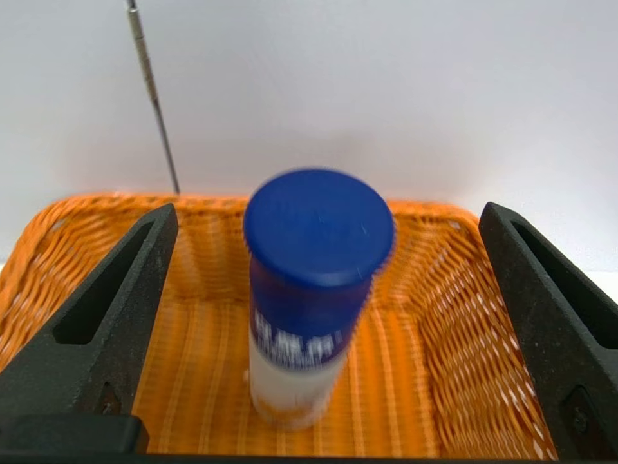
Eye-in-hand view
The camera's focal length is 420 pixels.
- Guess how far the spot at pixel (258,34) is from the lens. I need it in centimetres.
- 20 centimetres.
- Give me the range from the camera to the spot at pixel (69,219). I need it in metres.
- 0.26 metres.
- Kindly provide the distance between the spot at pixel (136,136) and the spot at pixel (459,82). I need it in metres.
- 0.19 metres.
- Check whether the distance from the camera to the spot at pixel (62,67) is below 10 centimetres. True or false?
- False.
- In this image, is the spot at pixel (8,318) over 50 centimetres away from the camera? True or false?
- False.
